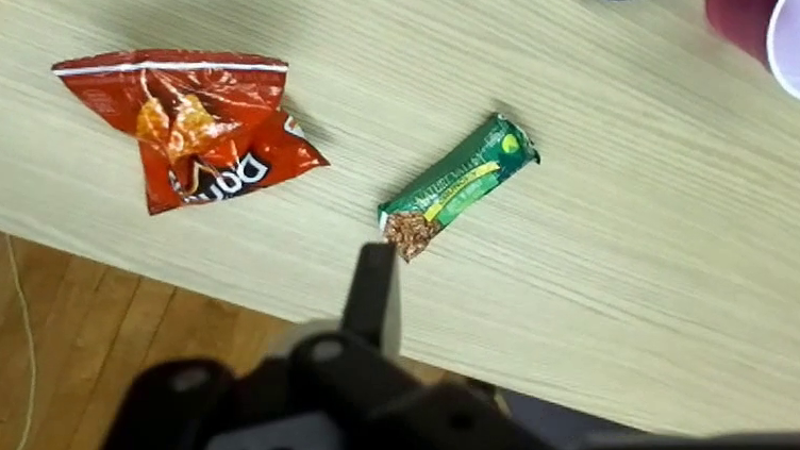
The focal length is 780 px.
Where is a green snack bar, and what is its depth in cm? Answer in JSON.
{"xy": [463, 180], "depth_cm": 56.2}
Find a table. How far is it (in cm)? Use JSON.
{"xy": [433, 19], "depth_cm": 54.6}
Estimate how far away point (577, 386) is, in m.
0.680
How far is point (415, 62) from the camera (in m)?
0.555
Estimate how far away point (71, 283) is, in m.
1.332
